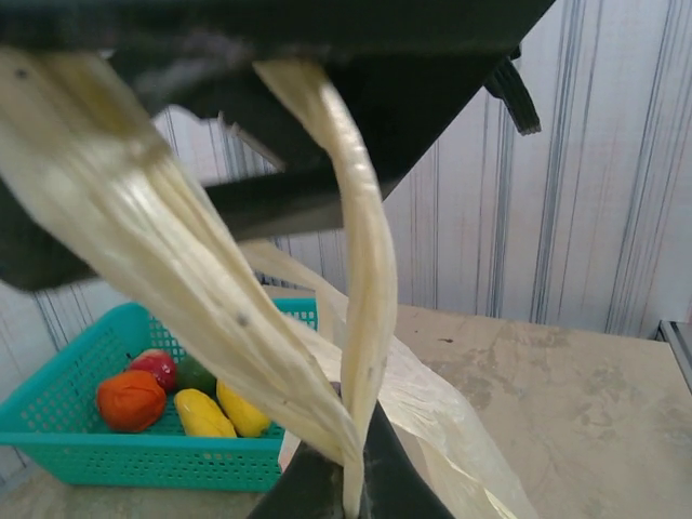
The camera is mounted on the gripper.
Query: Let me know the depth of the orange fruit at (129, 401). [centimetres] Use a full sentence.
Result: The distance between the lens and the orange fruit at (129, 401) is 49.9 centimetres.
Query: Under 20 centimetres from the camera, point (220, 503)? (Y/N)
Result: N
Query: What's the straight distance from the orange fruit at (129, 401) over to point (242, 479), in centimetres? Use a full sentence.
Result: The segment joining the orange fruit at (129, 401) and point (242, 479) has a length of 18.2 centimetres.
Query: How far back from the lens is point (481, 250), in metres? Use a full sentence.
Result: Point (481, 250) has a depth from the camera of 0.733 metres.
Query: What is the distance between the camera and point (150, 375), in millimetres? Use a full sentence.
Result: Measured from the camera, point (150, 375) is 541 millimetres away.
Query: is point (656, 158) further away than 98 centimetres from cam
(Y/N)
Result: N
